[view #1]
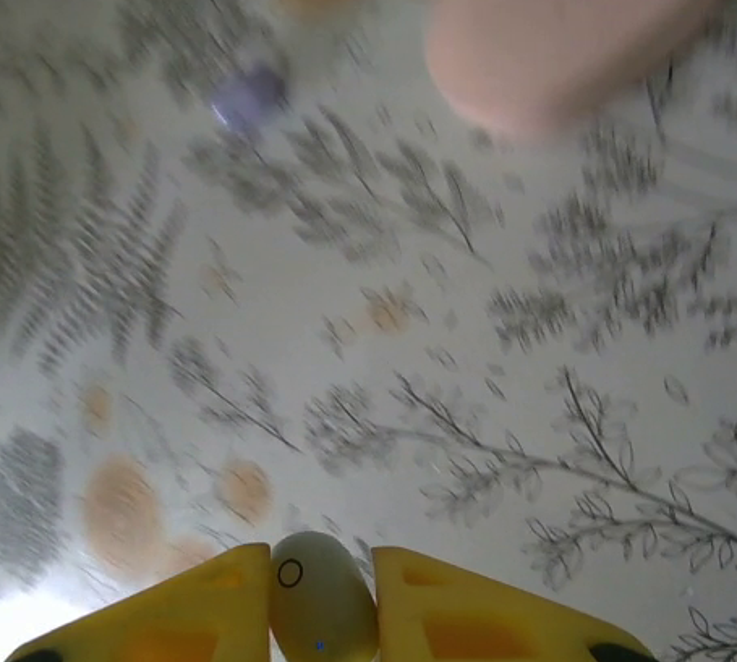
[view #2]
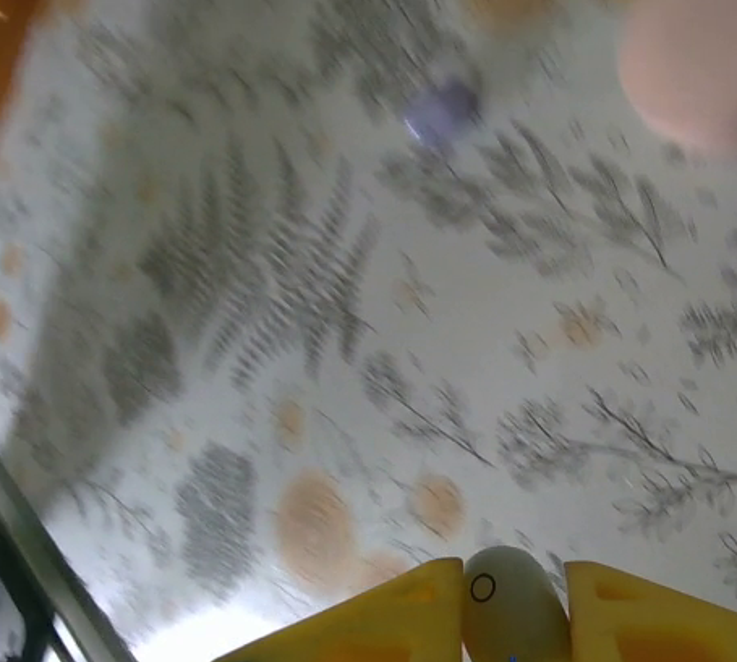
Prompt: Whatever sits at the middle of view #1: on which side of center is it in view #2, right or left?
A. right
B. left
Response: A.

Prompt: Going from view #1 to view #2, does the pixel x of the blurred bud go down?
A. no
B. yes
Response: A.

